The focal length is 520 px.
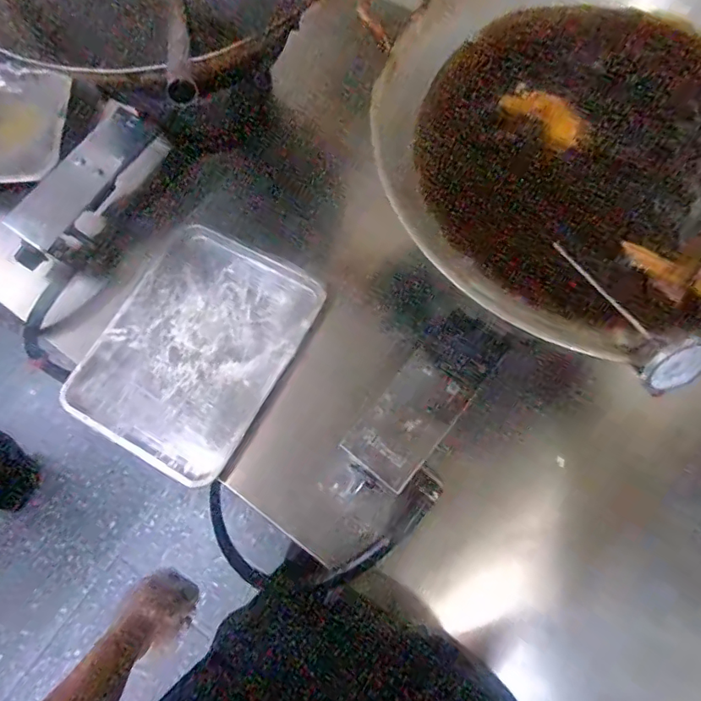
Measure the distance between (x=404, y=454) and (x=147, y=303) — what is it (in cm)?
40.0

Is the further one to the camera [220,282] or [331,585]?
[220,282]

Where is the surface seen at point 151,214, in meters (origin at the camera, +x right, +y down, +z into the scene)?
(-0.316, -0.217, 0.794)

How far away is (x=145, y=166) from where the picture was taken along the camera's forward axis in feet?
2.531

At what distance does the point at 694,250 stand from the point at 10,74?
1.061m

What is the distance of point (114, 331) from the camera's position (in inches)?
26.80

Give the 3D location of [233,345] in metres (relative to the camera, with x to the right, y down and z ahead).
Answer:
(-0.156, -0.007, 0.675)

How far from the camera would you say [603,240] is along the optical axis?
534 millimetres

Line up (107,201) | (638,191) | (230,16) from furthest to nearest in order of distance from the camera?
(230,16) → (107,201) → (638,191)

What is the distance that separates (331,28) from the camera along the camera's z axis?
74.0cm

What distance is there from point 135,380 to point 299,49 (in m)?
0.540

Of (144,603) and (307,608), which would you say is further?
(144,603)

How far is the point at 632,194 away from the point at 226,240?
506 millimetres

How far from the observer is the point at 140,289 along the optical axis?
704mm

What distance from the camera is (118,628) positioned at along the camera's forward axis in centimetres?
59.2

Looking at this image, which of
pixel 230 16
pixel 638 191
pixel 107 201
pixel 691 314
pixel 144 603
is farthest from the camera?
pixel 230 16

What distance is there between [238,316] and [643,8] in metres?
0.591

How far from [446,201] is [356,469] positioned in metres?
0.315

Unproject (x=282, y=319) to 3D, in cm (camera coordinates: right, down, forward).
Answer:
(-9.3, -4.3, 69.1)

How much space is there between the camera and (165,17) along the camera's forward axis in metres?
0.796

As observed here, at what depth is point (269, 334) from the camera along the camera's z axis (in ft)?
2.239

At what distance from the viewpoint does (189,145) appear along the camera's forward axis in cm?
79.5

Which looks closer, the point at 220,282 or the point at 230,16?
the point at 220,282
